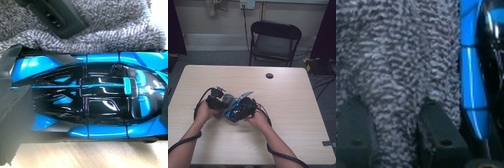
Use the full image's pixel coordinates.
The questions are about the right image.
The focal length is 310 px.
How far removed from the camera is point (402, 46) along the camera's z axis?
0.088 m

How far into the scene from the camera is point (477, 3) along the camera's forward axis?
13.4 centimetres

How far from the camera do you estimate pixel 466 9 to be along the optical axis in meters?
0.131

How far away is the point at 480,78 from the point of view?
12.2cm

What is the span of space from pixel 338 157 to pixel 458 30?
0.248 ft

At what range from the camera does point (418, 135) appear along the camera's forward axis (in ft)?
0.273

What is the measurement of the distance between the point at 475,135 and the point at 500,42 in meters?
0.037

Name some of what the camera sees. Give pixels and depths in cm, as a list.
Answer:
- grey terry cloth [364, 37]: 8.6 cm

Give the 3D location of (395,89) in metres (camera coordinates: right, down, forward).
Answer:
(-0.007, 0.002, 0.085)

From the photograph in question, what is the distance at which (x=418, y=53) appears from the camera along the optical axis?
0.092m

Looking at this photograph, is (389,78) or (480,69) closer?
(389,78)

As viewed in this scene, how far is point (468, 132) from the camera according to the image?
115 millimetres

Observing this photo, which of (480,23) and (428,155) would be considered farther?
(480,23)

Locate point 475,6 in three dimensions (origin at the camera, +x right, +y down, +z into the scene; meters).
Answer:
(0.021, -0.031, 0.133)

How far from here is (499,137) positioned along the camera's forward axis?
4.49 inches

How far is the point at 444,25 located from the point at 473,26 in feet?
0.103
